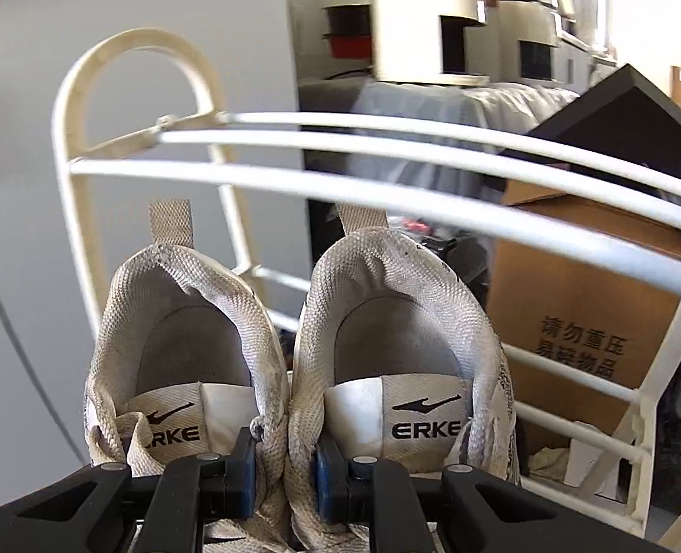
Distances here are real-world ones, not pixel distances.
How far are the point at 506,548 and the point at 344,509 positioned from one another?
0.122ft

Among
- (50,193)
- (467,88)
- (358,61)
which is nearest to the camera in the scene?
(50,193)

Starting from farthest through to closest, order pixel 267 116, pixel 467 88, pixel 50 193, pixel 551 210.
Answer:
pixel 467 88
pixel 551 210
pixel 50 193
pixel 267 116

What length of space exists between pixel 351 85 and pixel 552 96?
1.904ft

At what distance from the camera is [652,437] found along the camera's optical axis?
0.238 meters

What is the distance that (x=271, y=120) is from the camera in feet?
1.145

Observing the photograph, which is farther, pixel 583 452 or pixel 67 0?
pixel 583 452

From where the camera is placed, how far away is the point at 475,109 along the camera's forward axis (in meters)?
0.669

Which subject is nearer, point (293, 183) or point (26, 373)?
point (293, 183)

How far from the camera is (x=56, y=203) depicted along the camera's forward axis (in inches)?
16.86

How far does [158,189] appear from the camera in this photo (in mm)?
525

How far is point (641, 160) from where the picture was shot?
0.524 m

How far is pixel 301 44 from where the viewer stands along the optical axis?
0.985 metres

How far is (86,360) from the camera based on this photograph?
515 millimetres

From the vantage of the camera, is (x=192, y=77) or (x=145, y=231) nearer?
(x=192, y=77)

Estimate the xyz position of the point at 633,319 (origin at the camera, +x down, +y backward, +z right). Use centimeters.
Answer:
(4.3, -48.6, 39.3)

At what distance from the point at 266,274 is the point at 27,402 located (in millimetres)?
374

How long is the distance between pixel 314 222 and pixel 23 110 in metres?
0.593

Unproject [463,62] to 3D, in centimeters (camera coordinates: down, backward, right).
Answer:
(-43.1, -77.8, 25.4)

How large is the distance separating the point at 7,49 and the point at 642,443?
68.1cm

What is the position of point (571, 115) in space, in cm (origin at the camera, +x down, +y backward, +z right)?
(-22.8, -51.4, 32.1)

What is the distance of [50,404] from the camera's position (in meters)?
0.485

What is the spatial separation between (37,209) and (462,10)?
2.439 feet
